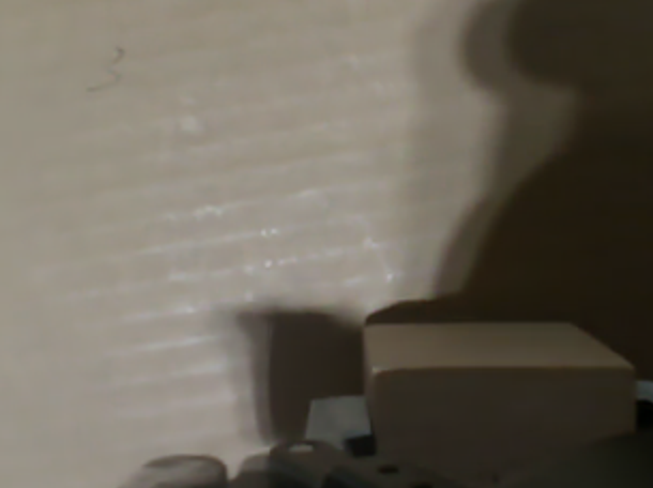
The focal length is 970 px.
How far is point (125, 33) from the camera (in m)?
0.245
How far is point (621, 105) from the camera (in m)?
0.239
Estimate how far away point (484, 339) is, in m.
0.195
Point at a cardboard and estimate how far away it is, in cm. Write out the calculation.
Position in the image: (491, 394)
Edge pixels: (369, 408), (634, 400)
Size in the image = √((634 − 369)² + (408 − 400)²) = 265 px
True size ≈ 4.5 cm
Distance = focal length × true size ÷ size in the image = 970 × 4.5 ÷ 265 = 16.5 cm
